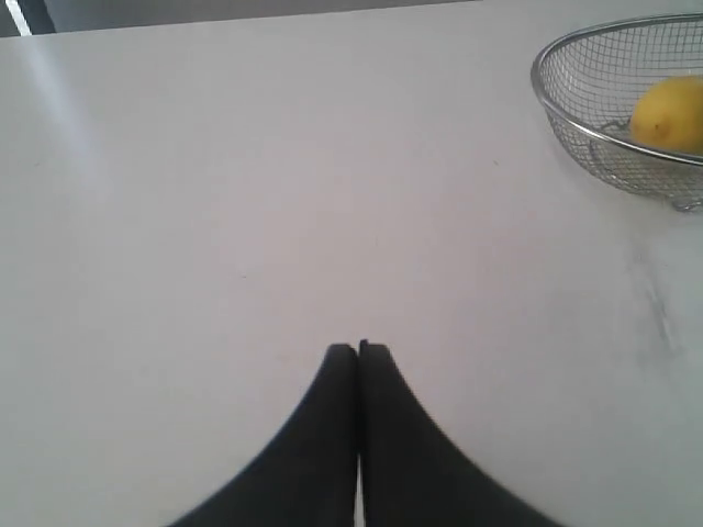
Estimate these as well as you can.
the spot at x=564, y=169 distance to camera: 15.6 inches.
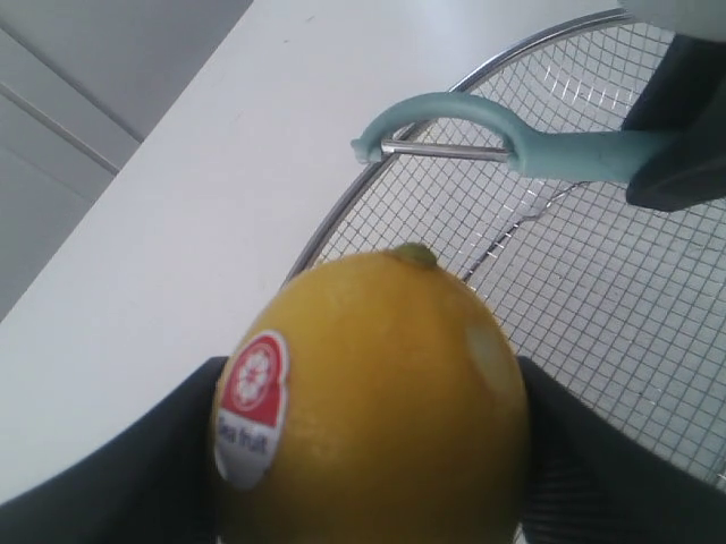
the spot at x=415, y=51 distance to camera: 15.1 inches.
